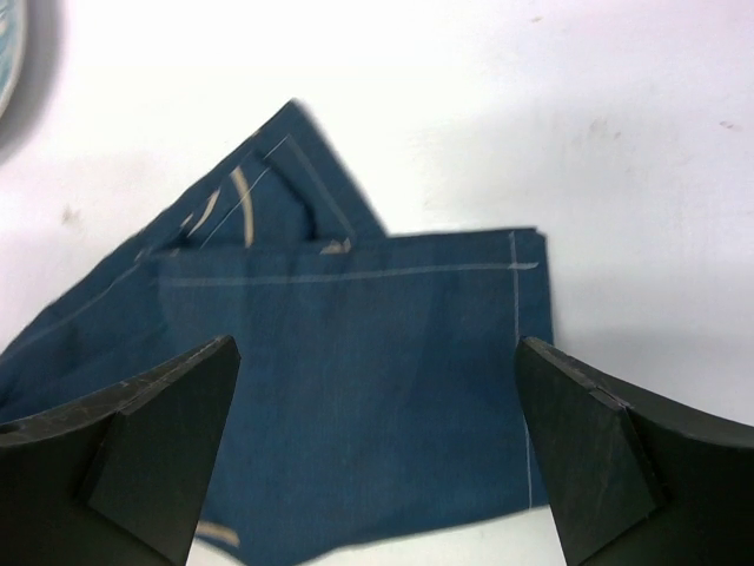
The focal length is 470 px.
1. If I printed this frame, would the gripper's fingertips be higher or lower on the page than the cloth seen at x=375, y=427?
Higher.
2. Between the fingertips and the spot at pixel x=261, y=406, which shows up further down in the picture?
The spot at pixel x=261, y=406.
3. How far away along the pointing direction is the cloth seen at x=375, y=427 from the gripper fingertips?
1.3in.
